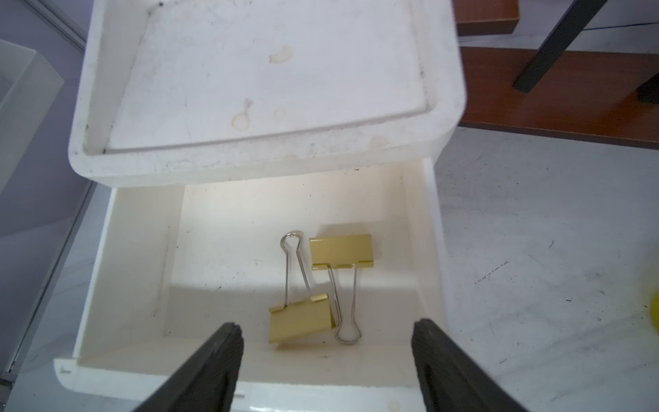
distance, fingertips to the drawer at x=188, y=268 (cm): 18.6
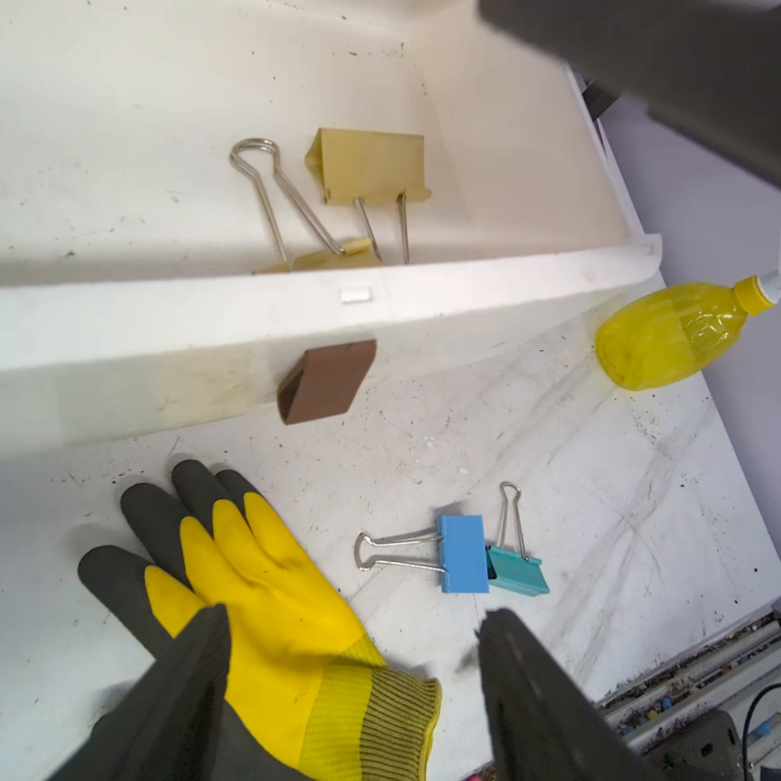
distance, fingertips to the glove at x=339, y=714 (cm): 19.3
